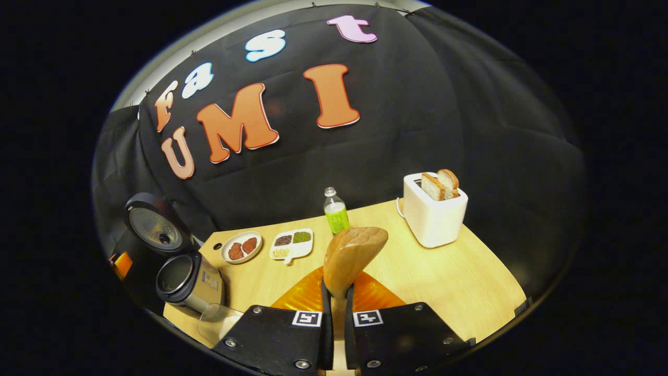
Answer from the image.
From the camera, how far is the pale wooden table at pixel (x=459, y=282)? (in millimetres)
I'd estimate 251 millimetres.
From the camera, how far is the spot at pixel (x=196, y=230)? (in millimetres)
I'd estimate 846 millimetres.
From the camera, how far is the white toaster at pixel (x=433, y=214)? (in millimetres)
I'd estimate 338 millimetres.
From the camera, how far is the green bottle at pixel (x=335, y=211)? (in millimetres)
I'd estimate 456 millimetres.
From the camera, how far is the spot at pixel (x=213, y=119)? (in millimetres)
I'd estimate 520 millimetres.
